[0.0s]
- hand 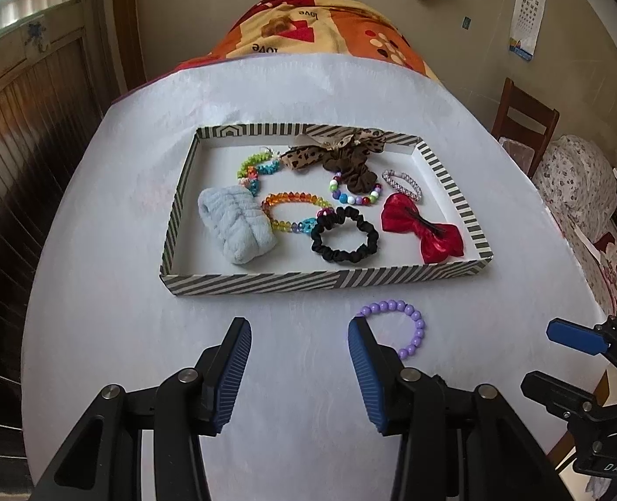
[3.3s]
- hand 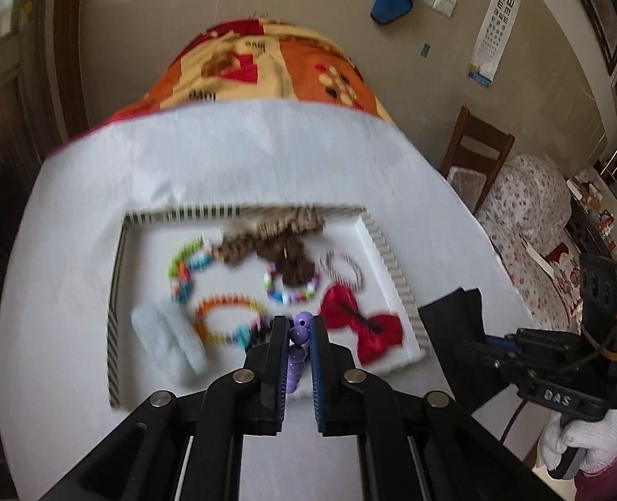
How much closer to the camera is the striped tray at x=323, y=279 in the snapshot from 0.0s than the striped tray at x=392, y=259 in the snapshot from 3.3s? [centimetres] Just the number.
11.8
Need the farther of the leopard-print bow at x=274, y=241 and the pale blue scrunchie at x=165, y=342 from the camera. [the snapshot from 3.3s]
leopard-print bow
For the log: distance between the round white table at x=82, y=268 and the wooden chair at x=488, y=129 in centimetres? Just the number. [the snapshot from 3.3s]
129.8
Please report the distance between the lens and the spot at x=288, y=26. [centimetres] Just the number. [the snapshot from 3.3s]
50.8
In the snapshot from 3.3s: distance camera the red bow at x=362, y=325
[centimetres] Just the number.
29.0
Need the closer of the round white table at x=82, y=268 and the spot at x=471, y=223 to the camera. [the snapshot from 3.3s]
round white table at x=82, y=268
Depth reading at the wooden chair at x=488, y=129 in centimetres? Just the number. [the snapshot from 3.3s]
84.6
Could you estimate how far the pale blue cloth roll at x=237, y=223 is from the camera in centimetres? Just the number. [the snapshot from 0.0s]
22.8
